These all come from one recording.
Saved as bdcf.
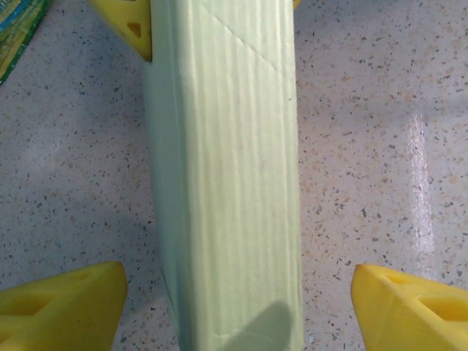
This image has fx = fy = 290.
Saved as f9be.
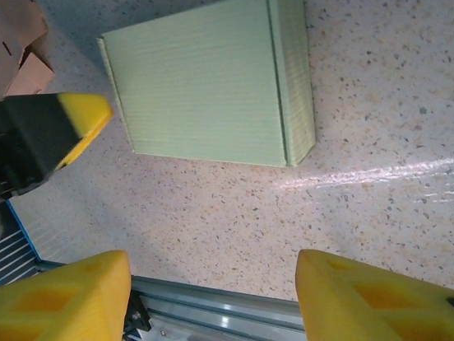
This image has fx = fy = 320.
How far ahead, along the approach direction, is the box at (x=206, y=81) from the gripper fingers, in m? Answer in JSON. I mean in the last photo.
{"answer_m": 0.134}
